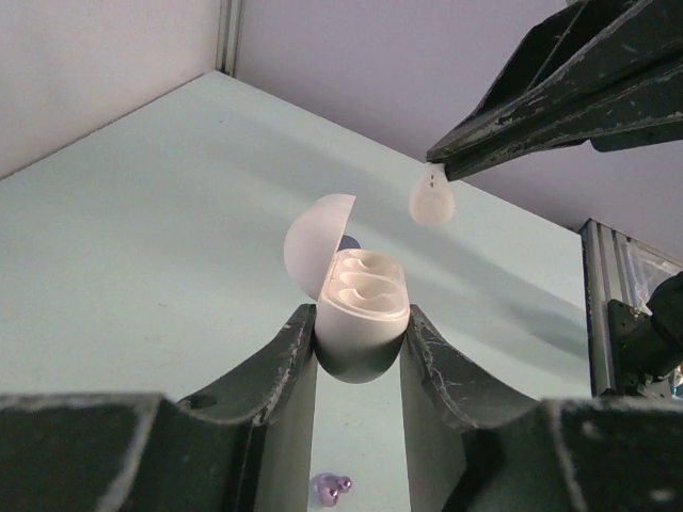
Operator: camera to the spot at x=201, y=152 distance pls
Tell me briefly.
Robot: About 64.9 cm from the camera.
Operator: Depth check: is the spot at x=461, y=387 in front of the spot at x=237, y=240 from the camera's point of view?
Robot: yes
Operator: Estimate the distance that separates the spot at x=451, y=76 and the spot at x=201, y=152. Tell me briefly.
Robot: approx 41.7 cm
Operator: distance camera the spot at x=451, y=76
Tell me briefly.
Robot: About 74.6 cm.
